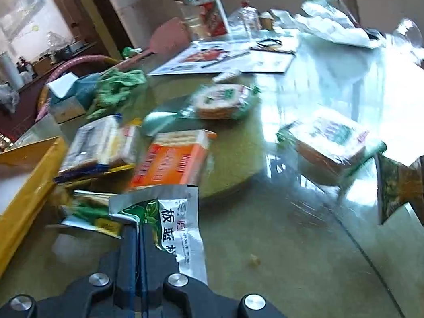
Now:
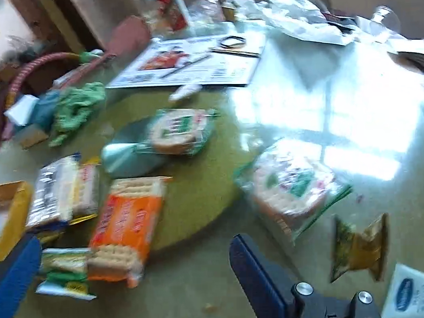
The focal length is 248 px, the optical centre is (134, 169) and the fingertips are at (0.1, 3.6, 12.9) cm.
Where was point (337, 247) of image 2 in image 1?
[383, 185]
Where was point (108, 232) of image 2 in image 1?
[148, 174]
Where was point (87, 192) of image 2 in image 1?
[127, 146]
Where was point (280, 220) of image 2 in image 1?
[325, 165]
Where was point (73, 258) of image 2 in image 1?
[107, 196]
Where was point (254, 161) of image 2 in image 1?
[295, 122]
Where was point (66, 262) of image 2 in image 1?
[100, 198]
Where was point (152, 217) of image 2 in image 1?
[197, 162]
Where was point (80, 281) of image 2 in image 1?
[112, 219]
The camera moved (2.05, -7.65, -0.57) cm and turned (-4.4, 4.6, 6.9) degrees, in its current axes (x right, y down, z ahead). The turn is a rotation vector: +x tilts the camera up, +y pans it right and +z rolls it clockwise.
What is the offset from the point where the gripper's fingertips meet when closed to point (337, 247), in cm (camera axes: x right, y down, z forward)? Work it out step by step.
Match in image 1: (383, 185)
Lens distortion: too large to triangulate
Depth ≈ 13.0 cm
Right of the camera ≈ 14.9 cm
Down from the camera ≈ 5.8 cm
Offset = (right, down, depth) - fingertips = (14.9, 5.8, 13.0) - (0.1, 3.6, 12.9) = (14.8, 2.2, 0.1) cm
Between the fingers? no
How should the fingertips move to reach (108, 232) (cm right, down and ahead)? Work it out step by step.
Match in image 1: (148, 174)
Lens distortion: small
Corrected for the turn = (148, 174) rotated by (4.4, -4.6, -6.9) degrees = (127, 154)
Parallax in y = 154 - 232 = -78 px
Pixels from centre = 154 - 169 = -15 px
Depth = (focal length * move down - pixels from centre * move ahead) / parallax = (248 * (-7.65) - (-15) * (-0.57)) / (-78) = (-1897.2 - 8.55) / (-78) = -1905.75 / (-78) = 24.4 cm
Right of the camera ≈ -2.7 cm
Down from the camera ≈ 6.4 cm
Offset = (right, down, depth) - fingertips = (-2.7, 6.4, 24.4) - (0.1, 3.6, 12.9) = (-2.8, 2.8, 11.5) cm
Between the fingers? no
